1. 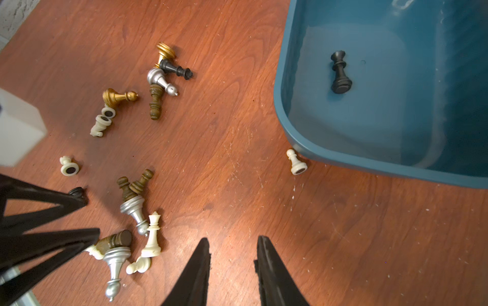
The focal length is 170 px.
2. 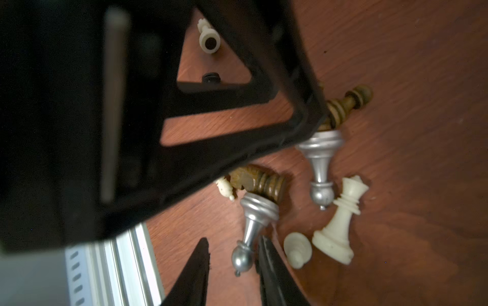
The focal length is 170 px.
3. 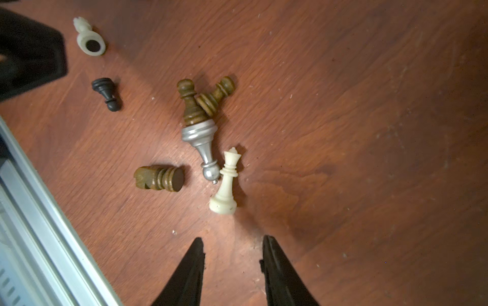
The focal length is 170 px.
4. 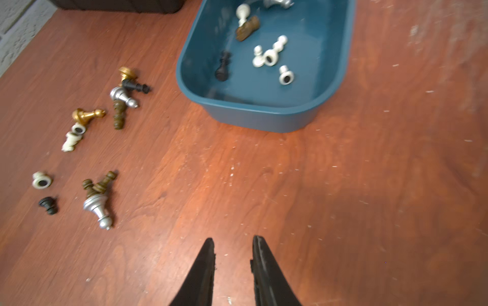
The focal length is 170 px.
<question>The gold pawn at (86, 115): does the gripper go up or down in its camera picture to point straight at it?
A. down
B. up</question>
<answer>B</answer>
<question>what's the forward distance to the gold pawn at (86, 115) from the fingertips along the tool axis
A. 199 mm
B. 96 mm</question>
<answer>A</answer>
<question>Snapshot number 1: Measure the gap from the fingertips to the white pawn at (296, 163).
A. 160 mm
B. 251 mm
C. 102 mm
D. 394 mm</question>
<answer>C</answer>
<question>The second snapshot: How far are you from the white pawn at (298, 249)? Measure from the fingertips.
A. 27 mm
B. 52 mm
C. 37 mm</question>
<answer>C</answer>
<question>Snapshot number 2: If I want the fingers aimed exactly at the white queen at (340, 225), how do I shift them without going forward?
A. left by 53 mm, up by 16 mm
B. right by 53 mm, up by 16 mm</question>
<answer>B</answer>
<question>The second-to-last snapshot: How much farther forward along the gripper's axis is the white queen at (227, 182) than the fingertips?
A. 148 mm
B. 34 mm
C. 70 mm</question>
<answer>B</answer>
